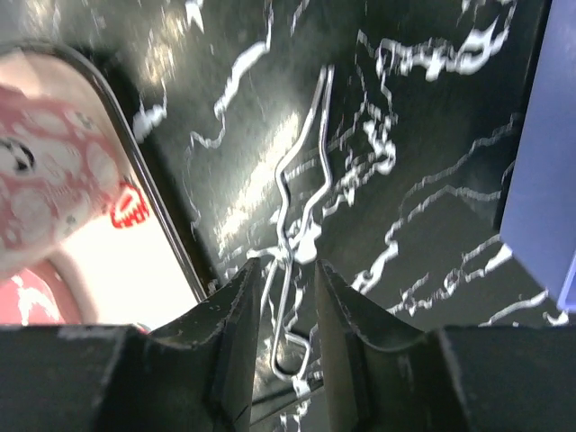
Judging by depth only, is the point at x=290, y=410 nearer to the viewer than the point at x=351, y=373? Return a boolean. false
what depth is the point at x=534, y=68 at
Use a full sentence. The z-distance from the camera to the point at x=534, y=68 is 18.3 centimetres.
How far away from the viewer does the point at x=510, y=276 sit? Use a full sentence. The distance from the camera to the point at x=510, y=276 is 23.2 centimetres.
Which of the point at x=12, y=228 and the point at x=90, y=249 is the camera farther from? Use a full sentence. Between the point at x=12, y=228 and the point at x=90, y=249, the object deeper in the scene is the point at x=90, y=249.
